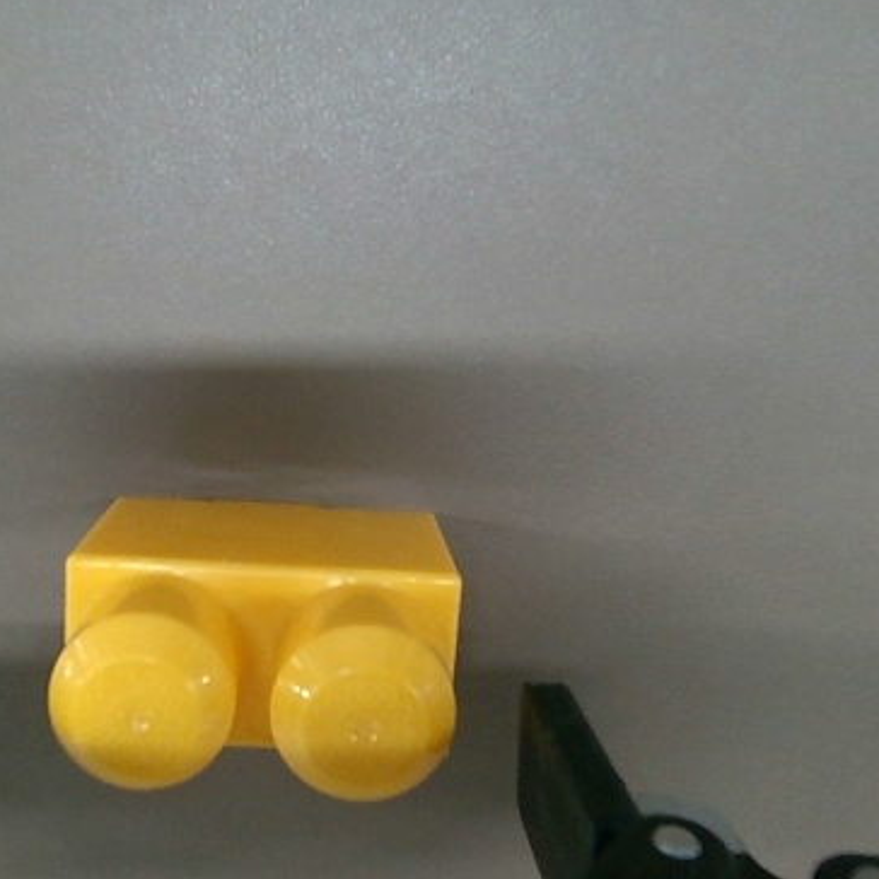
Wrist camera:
<question>How far from the camera would you say the yellow block is in inches? Round it. Tell me briefly.</question>
<answer>The range from the camera to the yellow block is 6 in.</answer>
